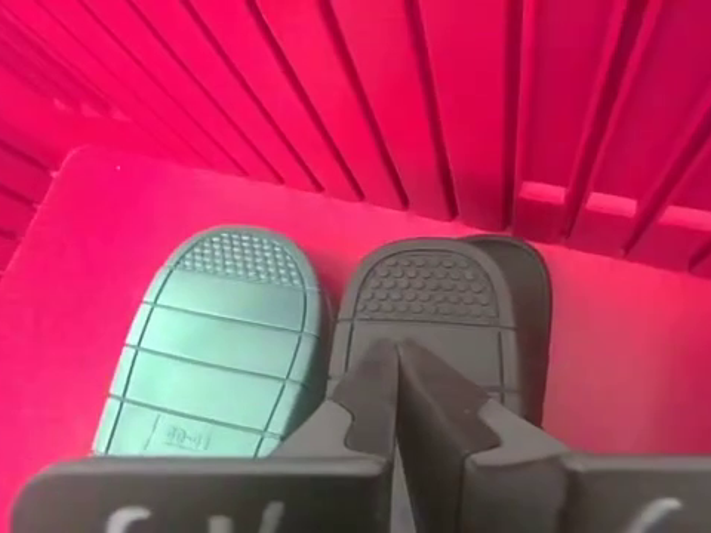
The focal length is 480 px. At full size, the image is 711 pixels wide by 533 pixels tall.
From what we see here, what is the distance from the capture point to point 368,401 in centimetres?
7.2

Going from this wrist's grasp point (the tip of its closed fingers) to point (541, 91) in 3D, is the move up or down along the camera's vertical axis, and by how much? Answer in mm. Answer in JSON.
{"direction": "up", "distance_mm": 82}

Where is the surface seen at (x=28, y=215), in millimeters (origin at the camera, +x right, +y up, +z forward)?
(-280, 44, 406)

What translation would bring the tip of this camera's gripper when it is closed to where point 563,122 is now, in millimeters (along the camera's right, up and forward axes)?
(69, 74, 73)

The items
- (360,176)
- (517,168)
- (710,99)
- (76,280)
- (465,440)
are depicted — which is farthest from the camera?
(76,280)

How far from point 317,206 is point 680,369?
0.235 m

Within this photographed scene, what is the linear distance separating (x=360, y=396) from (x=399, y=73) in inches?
5.80

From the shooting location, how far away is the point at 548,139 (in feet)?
0.644

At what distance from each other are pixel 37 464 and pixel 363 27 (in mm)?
362

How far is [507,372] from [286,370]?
0.337 feet

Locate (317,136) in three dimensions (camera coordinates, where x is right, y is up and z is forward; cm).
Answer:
(-2.0, 7.0, 25.9)

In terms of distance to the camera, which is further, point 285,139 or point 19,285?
point 19,285

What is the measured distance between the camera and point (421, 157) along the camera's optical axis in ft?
0.792

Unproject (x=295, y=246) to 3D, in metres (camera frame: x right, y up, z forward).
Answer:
(-0.034, 0.011, 0.277)

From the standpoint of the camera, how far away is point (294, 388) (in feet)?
0.739

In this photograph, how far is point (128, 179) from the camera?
395 mm

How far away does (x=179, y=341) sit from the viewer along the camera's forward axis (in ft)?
0.798

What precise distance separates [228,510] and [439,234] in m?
0.279

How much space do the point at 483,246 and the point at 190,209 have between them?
0.735ft

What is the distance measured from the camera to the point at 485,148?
0.214 meters

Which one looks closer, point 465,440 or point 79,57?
point 465,440

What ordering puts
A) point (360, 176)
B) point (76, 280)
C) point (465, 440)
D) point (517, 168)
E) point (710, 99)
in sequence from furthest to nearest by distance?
point (76, 280)
point (360, 176)
point (517, 168)
point (710, 99)
point (465, 440)

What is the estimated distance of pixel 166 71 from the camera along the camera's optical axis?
0.250m

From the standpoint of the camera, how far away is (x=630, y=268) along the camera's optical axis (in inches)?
10.50

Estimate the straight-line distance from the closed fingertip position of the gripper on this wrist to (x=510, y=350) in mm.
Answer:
91

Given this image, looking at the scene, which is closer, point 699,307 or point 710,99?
point 710,99

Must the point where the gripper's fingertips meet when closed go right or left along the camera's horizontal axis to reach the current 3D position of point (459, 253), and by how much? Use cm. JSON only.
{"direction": "right", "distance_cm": 3.3}
